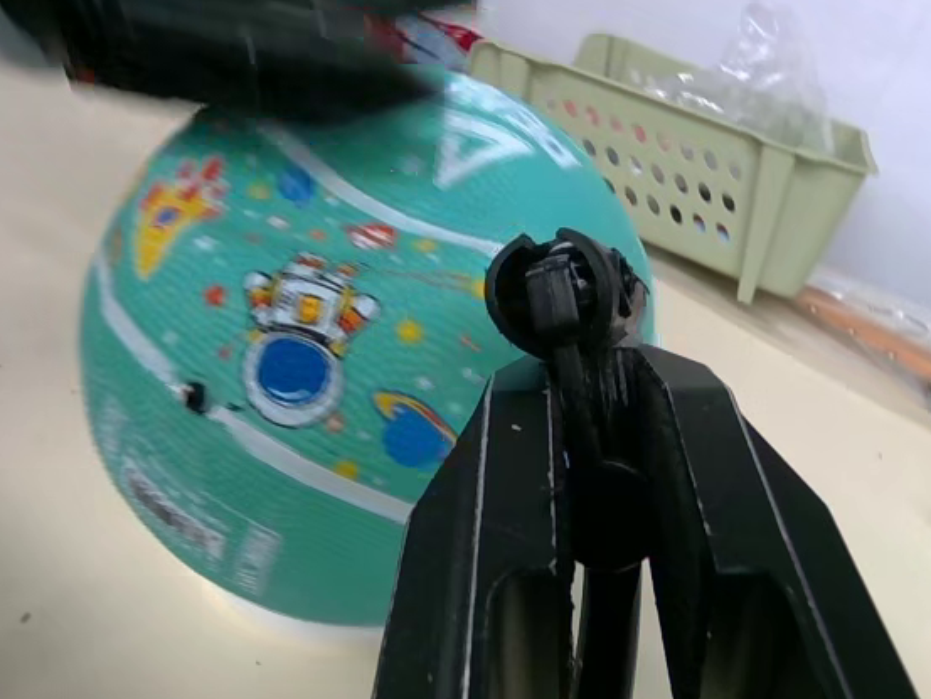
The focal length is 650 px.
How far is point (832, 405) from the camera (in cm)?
41.1
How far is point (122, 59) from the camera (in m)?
0.131
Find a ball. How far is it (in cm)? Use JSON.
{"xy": [292, 346], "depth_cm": 13.6}
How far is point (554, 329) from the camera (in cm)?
8.2
